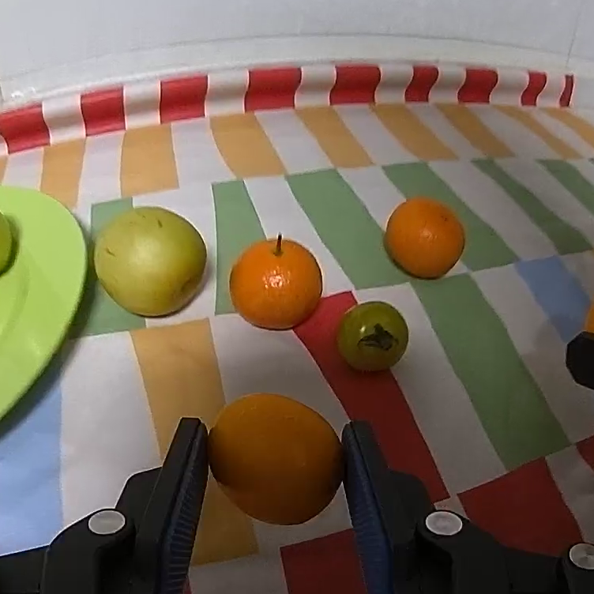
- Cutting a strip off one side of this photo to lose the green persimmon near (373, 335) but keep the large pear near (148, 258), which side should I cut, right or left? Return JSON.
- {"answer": "right"}
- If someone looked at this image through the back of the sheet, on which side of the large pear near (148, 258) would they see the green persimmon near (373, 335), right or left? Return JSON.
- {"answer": "left"}
